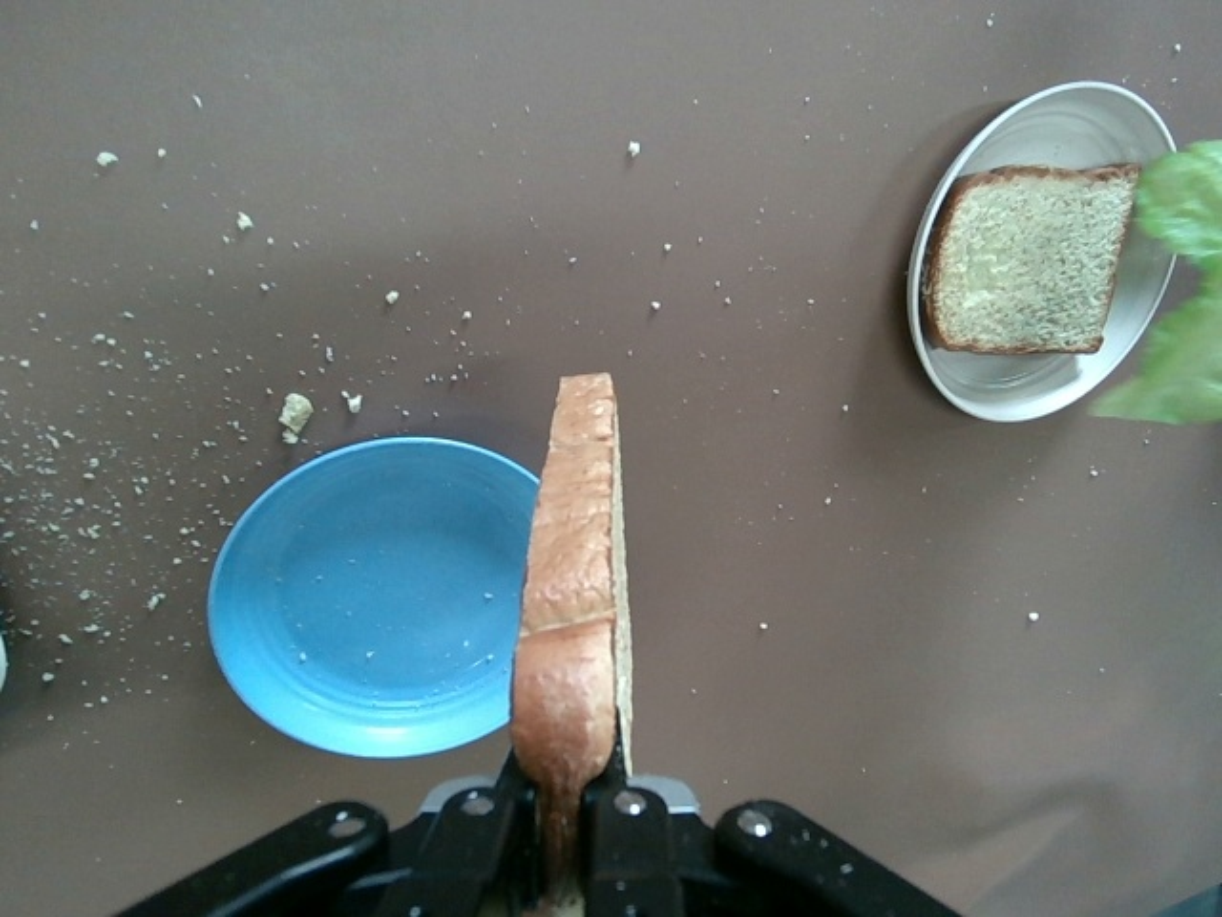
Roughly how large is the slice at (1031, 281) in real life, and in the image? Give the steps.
Actual size ~ 10.9 cm
Edges: (1031, 167), (1031, 352)
Size in the image = 352 - 167 = 185 px
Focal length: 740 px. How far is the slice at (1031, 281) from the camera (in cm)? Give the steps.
Distance from the camera = focal length * actual size / size in the image = 740 * 10.9 / 185 = 43.6 cm
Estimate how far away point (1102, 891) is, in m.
0.790
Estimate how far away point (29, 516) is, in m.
0.345
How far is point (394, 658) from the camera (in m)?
0.428
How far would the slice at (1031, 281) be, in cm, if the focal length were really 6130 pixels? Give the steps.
Distance from the camera = focal length * actual size / size in the image = 6130 * 10.9 / 185 = 361.2 cm
